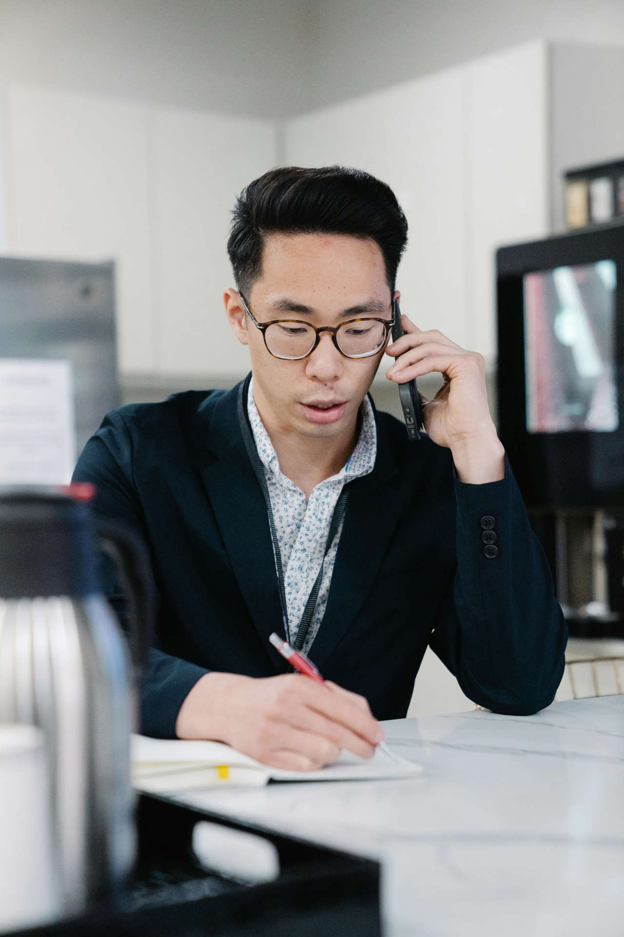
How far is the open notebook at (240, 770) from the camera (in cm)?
148.4
